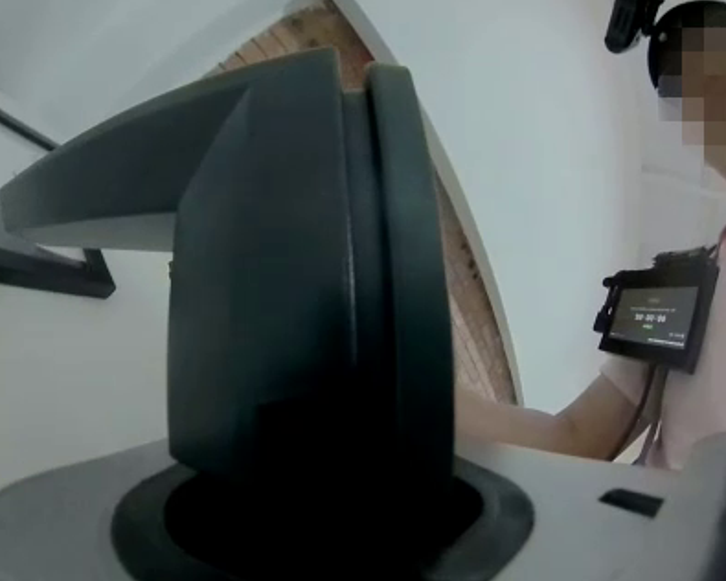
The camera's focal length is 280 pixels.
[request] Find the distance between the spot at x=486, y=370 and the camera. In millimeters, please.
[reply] approx. 1677 mm
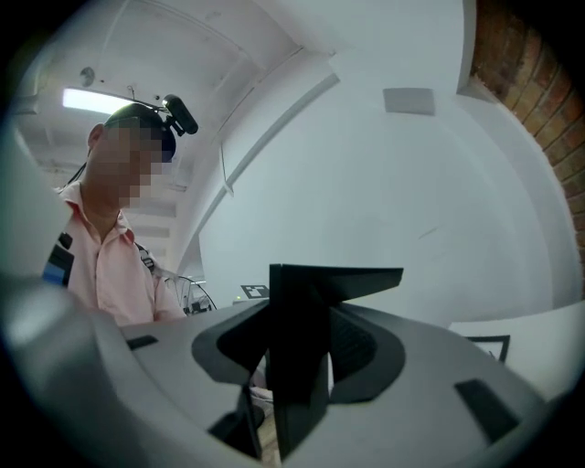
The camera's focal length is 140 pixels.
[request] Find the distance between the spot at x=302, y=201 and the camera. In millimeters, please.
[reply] approx. 743 mm
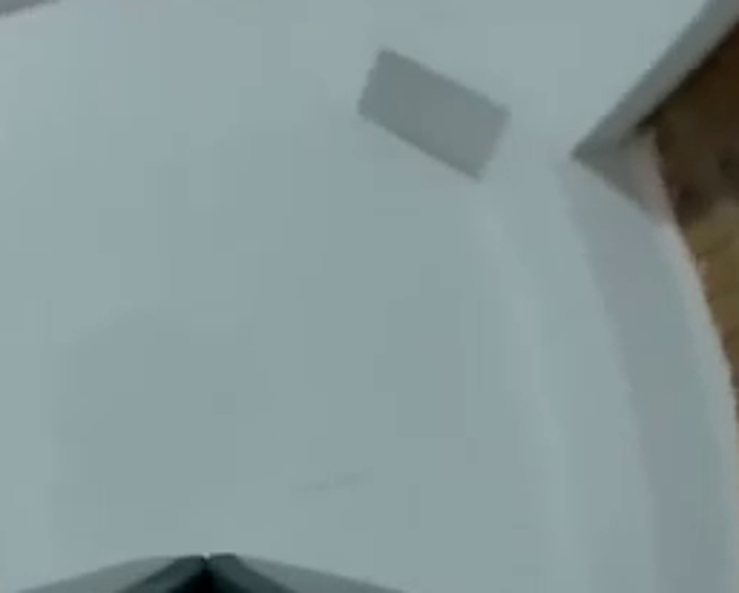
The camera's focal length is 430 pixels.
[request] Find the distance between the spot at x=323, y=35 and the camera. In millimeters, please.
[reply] approx. 835 mm
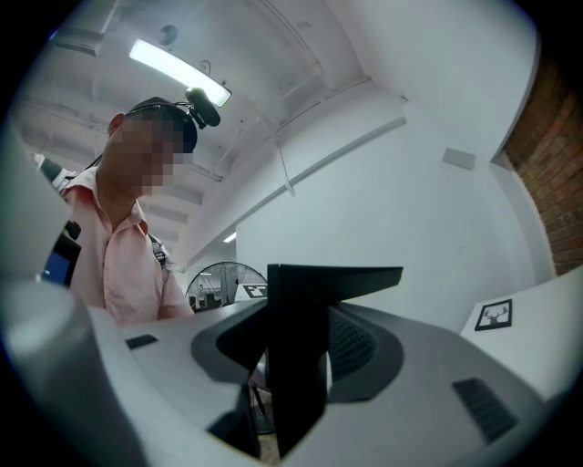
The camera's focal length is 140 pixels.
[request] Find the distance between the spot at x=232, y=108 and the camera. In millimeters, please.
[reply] approx. 1480 mm
